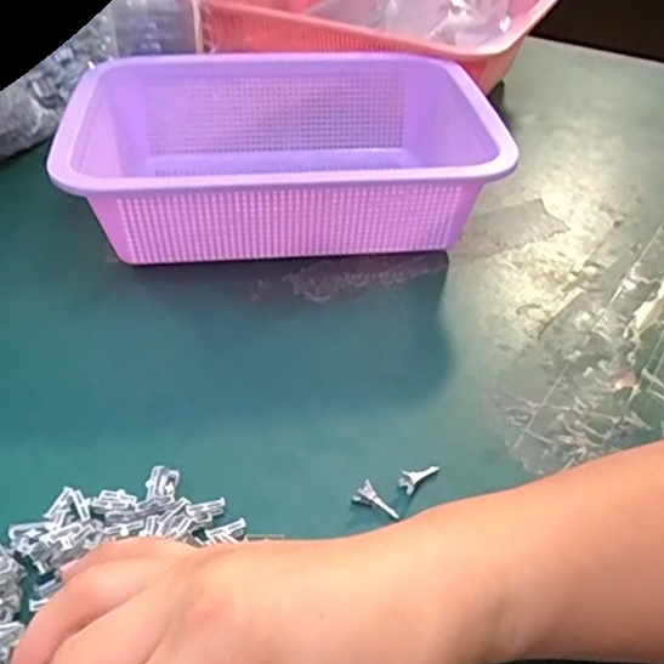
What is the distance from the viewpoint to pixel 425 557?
0.20m

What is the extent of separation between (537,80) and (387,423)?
17.82 inches

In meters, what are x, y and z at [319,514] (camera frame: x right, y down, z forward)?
(-0.005, 0.079, 0.303)

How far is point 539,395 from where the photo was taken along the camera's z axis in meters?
0.36

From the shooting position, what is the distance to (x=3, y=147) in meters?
0.51

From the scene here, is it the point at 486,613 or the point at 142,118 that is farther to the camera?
the point at 142,118

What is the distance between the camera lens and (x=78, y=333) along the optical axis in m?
0.39

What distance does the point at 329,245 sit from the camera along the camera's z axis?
16.98 inches

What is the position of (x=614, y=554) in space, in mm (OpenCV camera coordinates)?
(87, 68, 215)

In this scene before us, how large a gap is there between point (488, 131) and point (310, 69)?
0.16 metres

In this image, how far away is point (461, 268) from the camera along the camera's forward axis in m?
0.44

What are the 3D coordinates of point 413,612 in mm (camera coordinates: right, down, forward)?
(22, 74, 186)

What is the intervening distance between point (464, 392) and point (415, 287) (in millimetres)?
90

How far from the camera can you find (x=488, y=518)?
216 millimetres

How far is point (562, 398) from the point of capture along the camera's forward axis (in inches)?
14.07

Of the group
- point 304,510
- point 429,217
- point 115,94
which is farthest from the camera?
point 115,94

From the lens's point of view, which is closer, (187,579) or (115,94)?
(187,579)

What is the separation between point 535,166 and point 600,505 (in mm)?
380

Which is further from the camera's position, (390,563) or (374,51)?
(374,51)

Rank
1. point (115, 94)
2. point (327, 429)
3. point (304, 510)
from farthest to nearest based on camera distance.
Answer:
point (115, 94), point (327, 429), point (304, 510)

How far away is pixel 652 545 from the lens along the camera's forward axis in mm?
219

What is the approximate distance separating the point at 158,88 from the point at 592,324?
34.0 centimetres

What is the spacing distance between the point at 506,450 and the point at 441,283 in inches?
5.27
